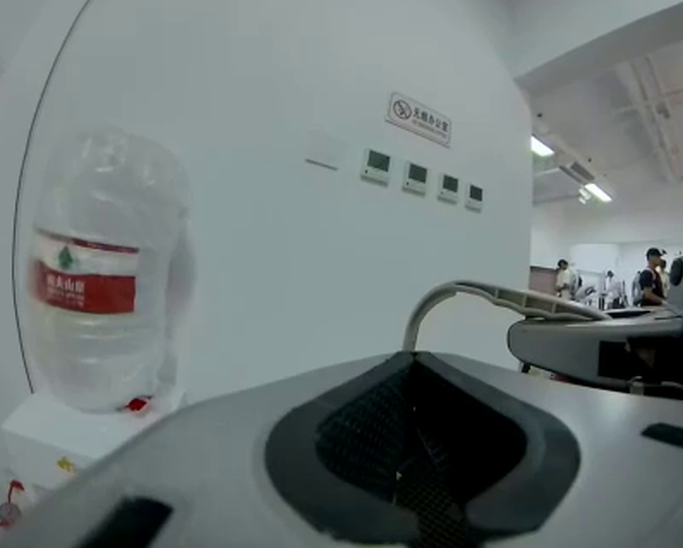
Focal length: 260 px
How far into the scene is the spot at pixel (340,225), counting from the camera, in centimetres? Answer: Approx. 67.1 centimetres
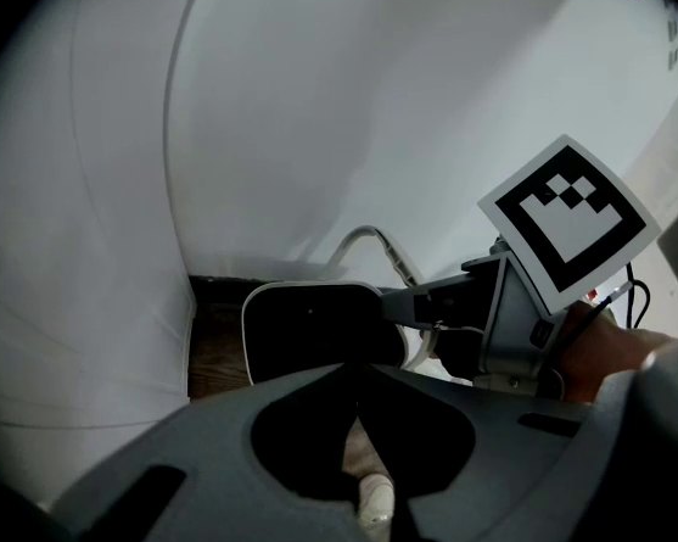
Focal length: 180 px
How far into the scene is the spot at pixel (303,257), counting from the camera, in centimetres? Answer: Approx. 33.2 centimetres
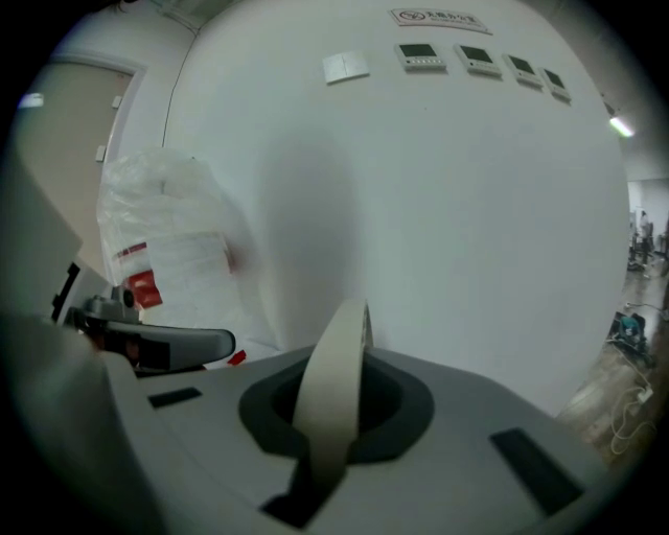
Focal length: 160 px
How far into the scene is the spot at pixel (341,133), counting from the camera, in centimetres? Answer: Approx. 22.6 centimetres
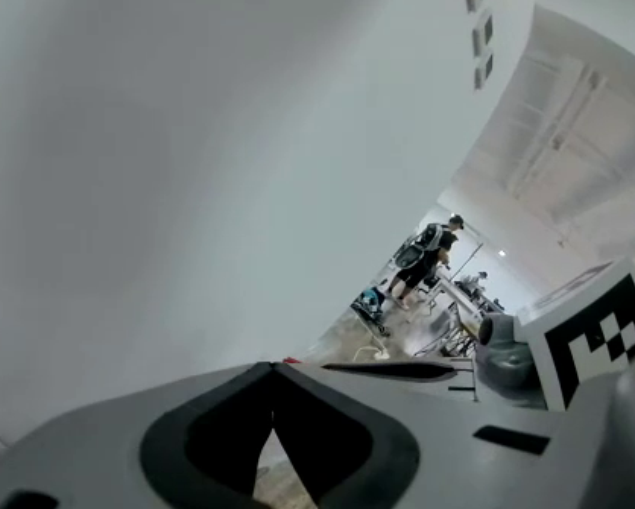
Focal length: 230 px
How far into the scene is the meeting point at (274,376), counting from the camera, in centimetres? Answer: Approx. 9.5 centimetres
